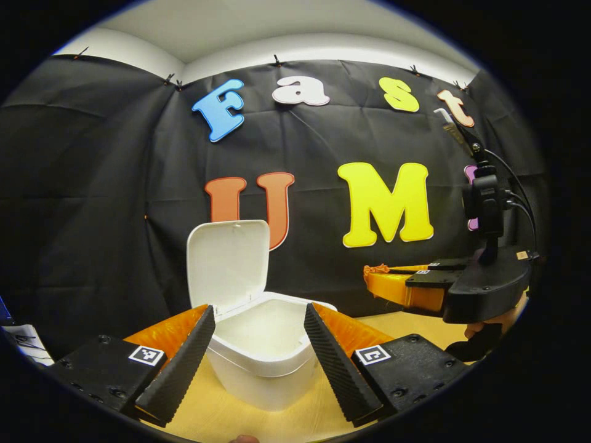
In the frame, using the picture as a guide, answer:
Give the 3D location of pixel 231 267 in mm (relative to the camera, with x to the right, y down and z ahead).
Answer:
(-107, 88, 309)

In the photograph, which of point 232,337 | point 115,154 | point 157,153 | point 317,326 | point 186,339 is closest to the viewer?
point 186,339

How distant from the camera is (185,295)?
2.018 ft

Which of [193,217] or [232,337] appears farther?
[193,217]

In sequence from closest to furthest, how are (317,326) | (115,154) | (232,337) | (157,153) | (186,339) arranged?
(186,339) → (317,326) → (232,337) → (115,154) → (157,153)

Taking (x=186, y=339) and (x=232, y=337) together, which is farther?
(x=232, y=337)

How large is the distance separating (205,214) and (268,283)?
0.35 metres

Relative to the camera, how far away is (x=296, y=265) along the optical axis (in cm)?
61.6

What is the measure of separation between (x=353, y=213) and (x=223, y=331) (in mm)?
505

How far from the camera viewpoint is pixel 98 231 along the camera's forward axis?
1.218 ft

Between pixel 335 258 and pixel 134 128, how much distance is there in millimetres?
915

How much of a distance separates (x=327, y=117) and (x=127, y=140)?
29.33 inches

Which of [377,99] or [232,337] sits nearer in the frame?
[232,337]

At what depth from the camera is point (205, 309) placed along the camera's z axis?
124 millimetres

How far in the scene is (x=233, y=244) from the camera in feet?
1.01

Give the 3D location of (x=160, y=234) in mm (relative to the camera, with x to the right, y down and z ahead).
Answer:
(-484, 53, 588)

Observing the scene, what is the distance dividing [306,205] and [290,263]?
0.22 m

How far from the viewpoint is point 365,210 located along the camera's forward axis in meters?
0.59

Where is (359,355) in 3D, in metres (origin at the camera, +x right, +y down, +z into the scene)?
(0.033, 0.068, 0.067)

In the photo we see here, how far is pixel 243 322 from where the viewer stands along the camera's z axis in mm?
327

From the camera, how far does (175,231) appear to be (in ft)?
1.94

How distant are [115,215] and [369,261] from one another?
0.85 meters

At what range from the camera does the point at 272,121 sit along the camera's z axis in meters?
0.64
